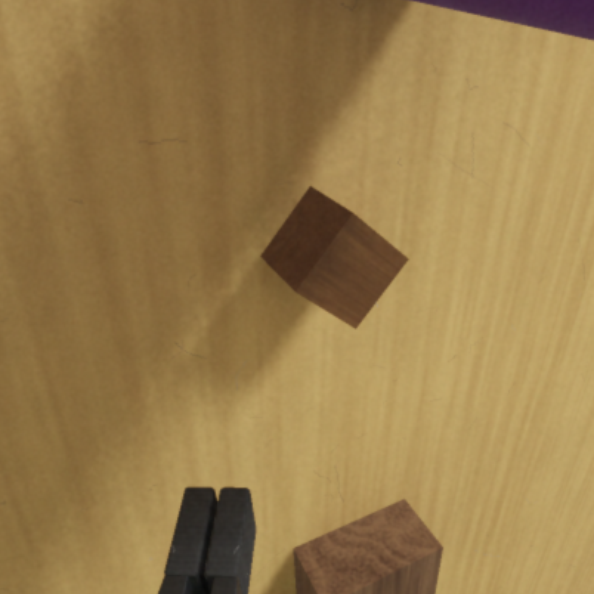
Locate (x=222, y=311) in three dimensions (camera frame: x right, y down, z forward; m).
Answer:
(-0.019, 0.004, 0.144)

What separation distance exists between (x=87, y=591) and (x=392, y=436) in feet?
0.369

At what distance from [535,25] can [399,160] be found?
68 millimetres

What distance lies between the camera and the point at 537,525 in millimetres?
289

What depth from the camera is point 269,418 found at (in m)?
0.168

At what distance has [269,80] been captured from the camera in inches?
4.86

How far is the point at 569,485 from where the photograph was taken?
284mm

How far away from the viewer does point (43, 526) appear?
0.150 metres

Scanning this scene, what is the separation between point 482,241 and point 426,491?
0.373 ft

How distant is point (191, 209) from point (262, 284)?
0.028 meters

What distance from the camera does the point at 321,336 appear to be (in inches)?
6.37

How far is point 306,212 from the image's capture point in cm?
13.5

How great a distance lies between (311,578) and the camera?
190 millimetres

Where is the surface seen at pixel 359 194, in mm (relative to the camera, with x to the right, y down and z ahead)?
(17, -28, 146)
